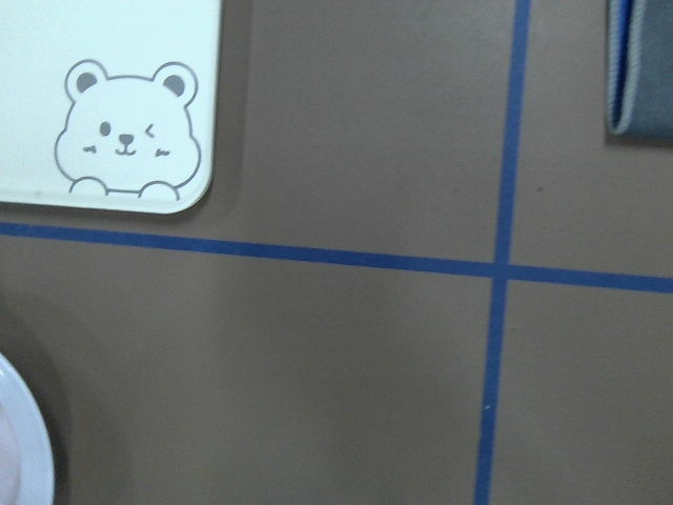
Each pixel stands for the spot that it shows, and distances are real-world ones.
Going straight from the spot at x=222, y=209 to the spot at x=516, y=355 covers two hundred twenty-nine millimetres.
The distance from the camera to the spot at x=634, y=247 is three hundred sixteen millimetres.
The spot at x=638, y=286 is at a depth of three hundred seventeen millimetres.
The camera is separated from the spot at x=139, y=382 by three hundred sixty-four millimetres.
The depth of the spot at x=516, y=355 is three hundred twenty-eight millimetres.
The spot at x=284, y=418 sits three hundred fifty millimetres from the camera.
